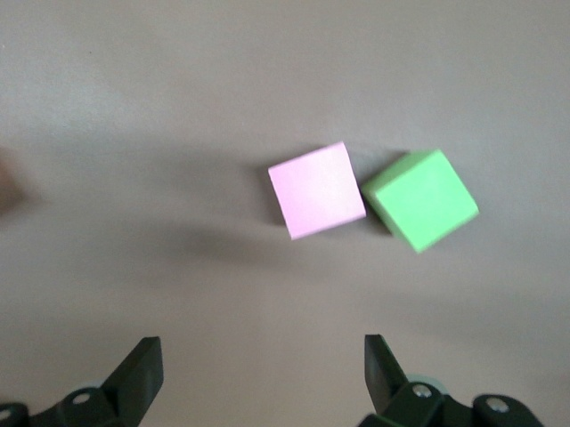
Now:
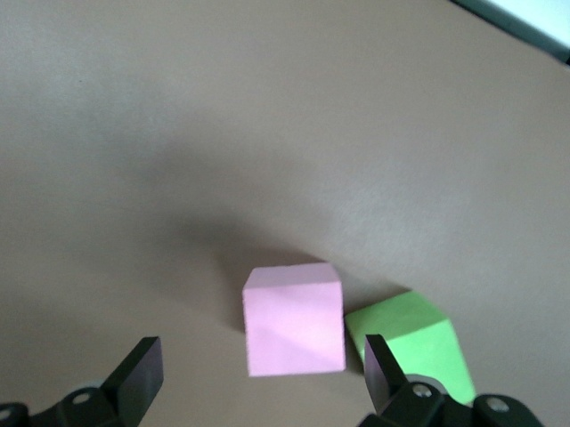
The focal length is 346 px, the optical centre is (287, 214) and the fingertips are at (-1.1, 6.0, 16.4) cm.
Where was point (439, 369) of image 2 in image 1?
[441, 194]
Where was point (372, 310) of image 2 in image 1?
[380, 173]
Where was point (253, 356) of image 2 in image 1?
[290, 221]
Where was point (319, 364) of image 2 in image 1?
[344, 213]
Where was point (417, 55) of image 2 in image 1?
out of view
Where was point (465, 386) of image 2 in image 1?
[466, 200]
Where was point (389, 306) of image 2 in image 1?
[394, 166]
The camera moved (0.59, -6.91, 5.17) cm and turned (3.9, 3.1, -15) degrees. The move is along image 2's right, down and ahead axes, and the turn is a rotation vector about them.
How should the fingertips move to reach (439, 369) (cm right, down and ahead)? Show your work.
Same point in image 1: (441, 194)
Lens distortion: small
Without the rotation = (441, 194) rotated by (-3.9, -3.1, 15) degrees = (416, 255)
Disparity in y = 255 − 369 = -114 px
Pixels from centre = 255 − 214 = 41 px
Depth = (focal length × move down − pixels from centre × move ahead) / disparity = (346 × (-6.91) − 41 × 5.17) / (-114) = (-2390.86 − 211.97) / (-114) = -2602.83 / (-114) = 22.8 cm
Right of the camera ≈ 10.2 cm
Down from the camera ≈ 10.3 cm
Offset = (right, down, depth) − fingertips = (10.2, 10.3, 22.8) − (-1.1, 6.0, 16.4) = (11.3, 4.3, 6.4) cm
Between the fingers? no
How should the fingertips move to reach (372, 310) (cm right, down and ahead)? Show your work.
Same point in image 1: (380, 173)
Lens distortion: small
Without the rotation = (380, 173) rotated by (-3.9, -3.1, 15) degrees = (364, 219)
Disparity in y = 219 − 310 = -91 px
Pixels from centre = 219 − 214 = 5 px
Depth = (focal length × move down − pixels from centre × move ahead) / disparity = (346 × (-6.91) − 5 × 5.17) / (-91) = (-2390.86 − 25.85) / (-91) = -2416.71 / (-91) = 26.6 cm
Right of the camera = (x − centre x) × depth / focal length = (372 − 287) × 26.6 / 346 = 6.5 cm
Down from the camera = (y − centre y) × depth / focal length = (310 − 214) × 26.6 / 346 = 7.4 cm
Offset = (right, down, depth) − fingertips = (6.5, 7.4, 26.6) − (-1.1, 6.0, 16.4) = (7.6, 1.4, 10.2) cm
Between the fingers? no
